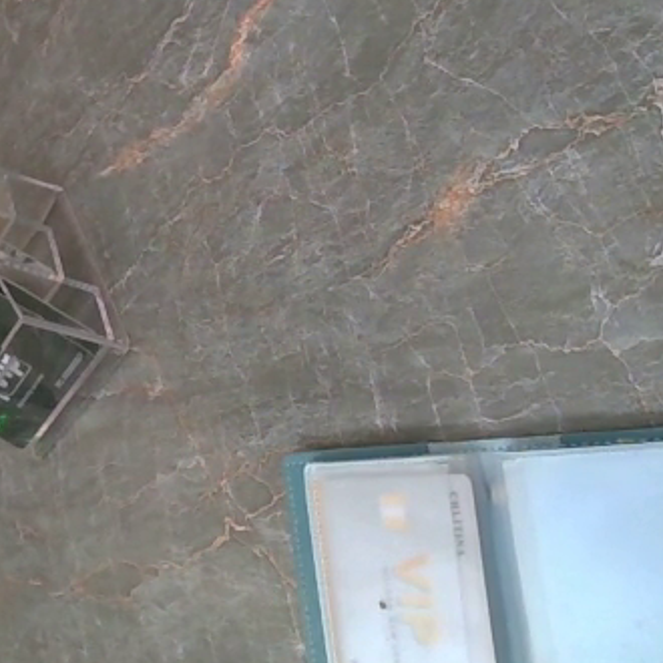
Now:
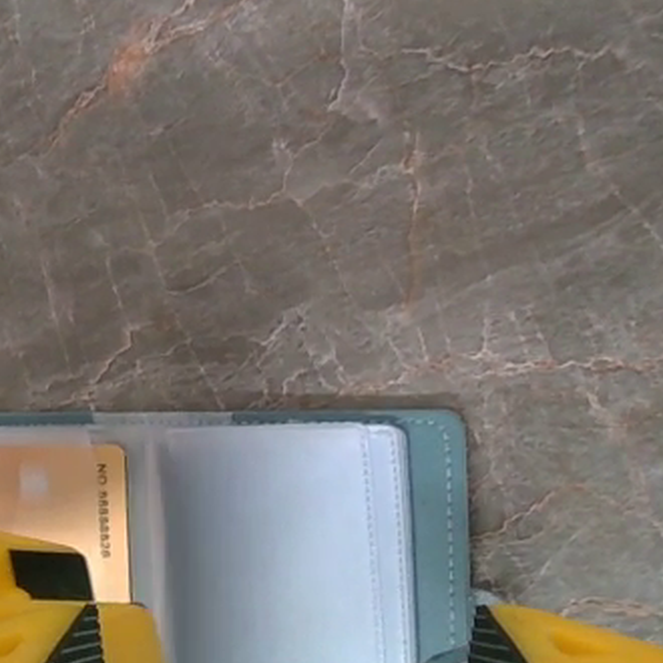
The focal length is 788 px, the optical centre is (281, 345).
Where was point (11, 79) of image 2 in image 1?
[348, 207]
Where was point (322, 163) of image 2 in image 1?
[642, 317]
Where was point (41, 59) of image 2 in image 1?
[374, 191]
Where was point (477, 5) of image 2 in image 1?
out of view
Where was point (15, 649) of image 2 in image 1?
on the gripper
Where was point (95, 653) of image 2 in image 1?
on the gripper
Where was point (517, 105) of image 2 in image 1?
out of view
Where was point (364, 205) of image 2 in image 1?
out of view
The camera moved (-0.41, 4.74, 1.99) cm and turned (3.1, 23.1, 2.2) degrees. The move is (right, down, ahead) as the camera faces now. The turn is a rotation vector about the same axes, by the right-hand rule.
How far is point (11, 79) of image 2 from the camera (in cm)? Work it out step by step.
Same point in image 1: (348, 207)
Lens distortion: small
Without the rotation = (348, 207) rotated by (-3.1, -23.1, -2.2) degrees = (17, 249)
Parallax in y = 249 - 79 = 170 px
Pixels from centre = 249 - 345 = -96 px
Depth = (focal length * move down - pixels from centre * move ahead) / parallax = (788 * 4.74 - (-96) * 1.99) / 170 = (3735.12 - (-191.04)) / 170 = 3926.16 / 170 = 23.1 cm
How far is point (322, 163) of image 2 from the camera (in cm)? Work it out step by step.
Same point in image 1: (642, 317)
Lens distortion: small
Without the rotation = (642, 317) rotated by (-3.1, -23.1, -2.2) degrees = (301, 354)
Parallax in y = 354 - 163 = 191 px
Pixels from centre = 354 - 345 = 9 px
Depth = (focal length * move down - pixels from centre * move ahead) / parallax = (788 * 4.74 - 9 * 1.99) / 191 = (3735.12 - 17.91) / 191 = 3717.21 / 191 = 19.5 cm
